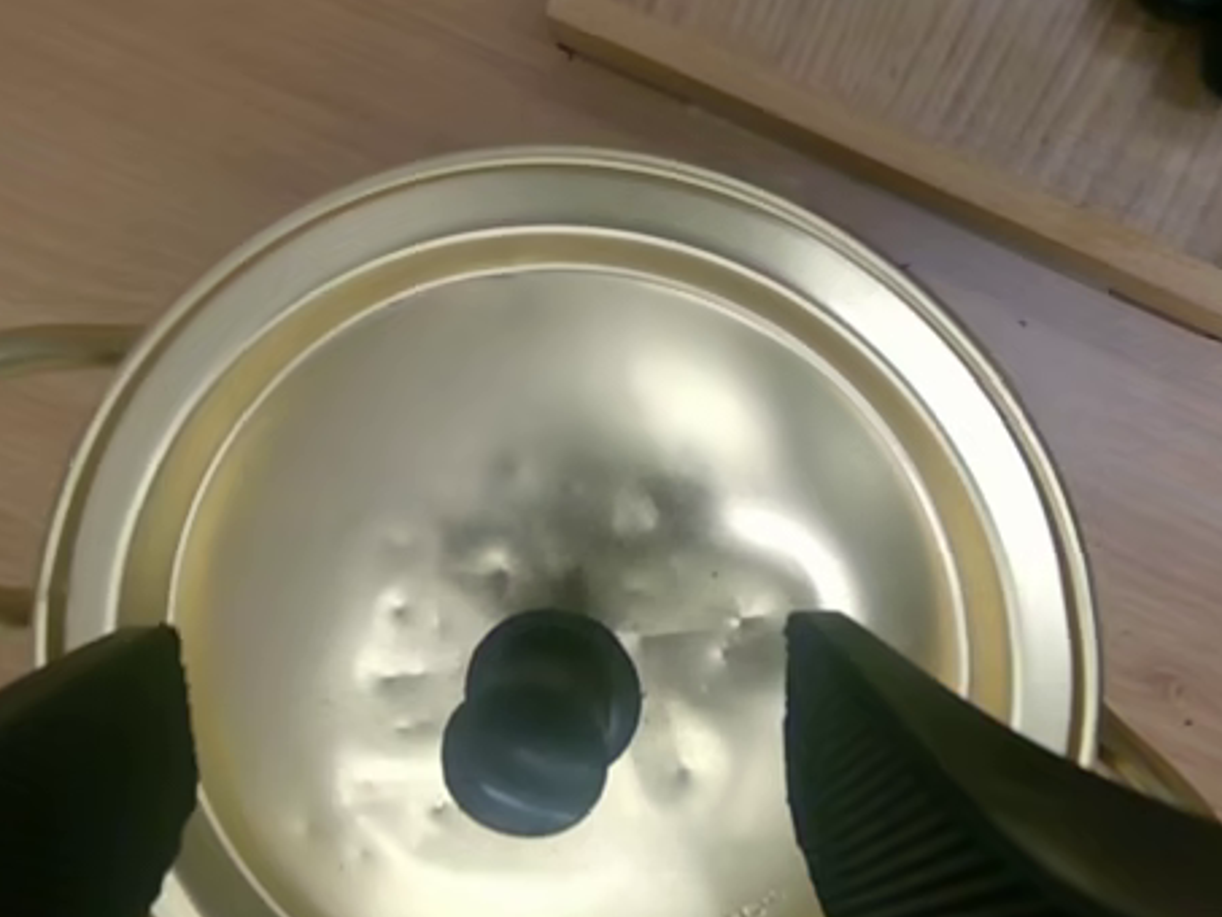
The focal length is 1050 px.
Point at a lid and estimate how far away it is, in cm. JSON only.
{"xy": [611, 389], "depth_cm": 16.3}
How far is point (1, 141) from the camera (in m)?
0.238
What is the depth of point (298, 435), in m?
0.170
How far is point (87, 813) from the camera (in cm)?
9.6
